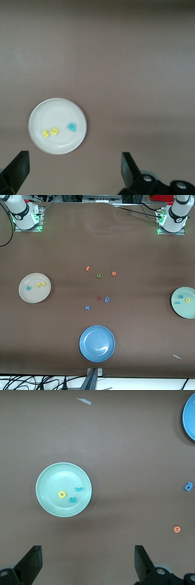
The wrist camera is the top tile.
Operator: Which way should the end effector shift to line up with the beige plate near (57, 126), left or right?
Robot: Left
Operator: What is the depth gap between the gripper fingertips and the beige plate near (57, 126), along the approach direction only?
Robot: About 39.3 cm
